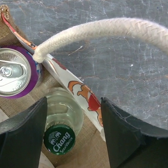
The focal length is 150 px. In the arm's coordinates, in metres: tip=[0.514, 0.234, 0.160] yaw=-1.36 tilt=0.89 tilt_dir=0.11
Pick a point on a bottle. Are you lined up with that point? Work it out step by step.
Bottle: at (60, 138)
Spot straight below the gripper: (71, 100)
Gap right in the image ≈ -0.014 m
Gap up in the image ≈ -0.027 m
Image right, in the arm's axes = (cos(yaw), sin(yaw)) = (cos(-1.36), sin(-1.36)) = (0.209, -0.978)
Image up, in the arm's axes = (-sin(yaw), cos(yaw)) = (0.978, 0.209)
Move = gap right * image right + gap up * image up = -0.014 * (0.209, -0.978) + (-0.027) * (0.978, 0.209) = (-0.029, 0.008) m
Target = tip + move = (0.514, 0.234) + (-0.029, 0.008) = (0.485, 0.242) m
Length of the move = sqrt((-0.029)^2 + 0.008^2) = 0.030 m
Lined up (within 0.02 m)? 0.030 >= 0.02, so no
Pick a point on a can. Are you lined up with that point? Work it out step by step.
Can: at (11, 72)
Spot straight below the gripper: (71, 100)
Gap right in the image ≈ -0.067 m
Gap up in the image ≈ 0.032 m
Image right, in the arm's axes = (cos(yaw), sin(yaw)) = (cos(-1.36), sin(-1.36)) = (0.209, -0.978)
Image up, in the arm's axes = (-sin(yaw), cos(yaw)) = (0.978, 0.209)
Move = gap right * image right + gap up * image up = -0.067 * (0.209, -0.978) + 0.032 * (0.978, 0.209) = (0.017, 0.072) m
Target = tip + move = (0.514, 0.234) + (0.017, 0.072) = (0.531, 0.306) m
Length of the move = sqrt(0.017^2 + 0.072^2) = 0.074 m
Lined up (within 0.02 m)? 0.074 >= 0.02, so no
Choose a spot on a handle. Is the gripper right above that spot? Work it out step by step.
Handle: at (117, 32)
Spot straight below the gripper: (71, 100)
Gap right in the image ≈ 0.012 m
Gap up in the image ≈ 0.042 m
Image right, in the arm's axes = (cos(yaw), sin(yaw)) = (cos(-1.36), sin(-1.36)) = (0.209, -0.978)
Image up, in the arm's axes = (-sin(yaw), cos(yaw)) = (0.978, 0.209)
Move = gap right * image right + gap up * image up = 0.012 * (0.209, -0.978) + 0.042 * (0.978, 0.209) = (0.044, -0.003) m
Target = tip + move = (0.514, 0.234) + (0.044, -0.003) = (0.558, 0.231) m
Length of the move = sqrt(0.044^2 + (-0.003)^2) = 0.044 m
Lined up (within 0.02 m)? 0.044 >= 0.02, so no
